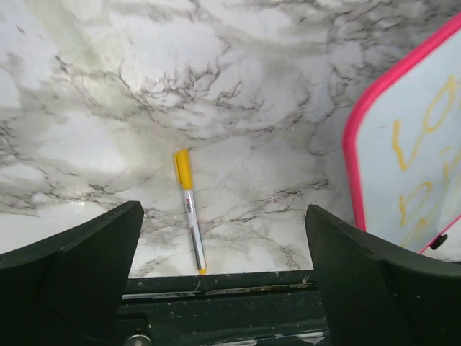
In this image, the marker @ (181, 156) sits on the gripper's left.
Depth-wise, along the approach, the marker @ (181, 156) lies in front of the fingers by 11.9 cm.
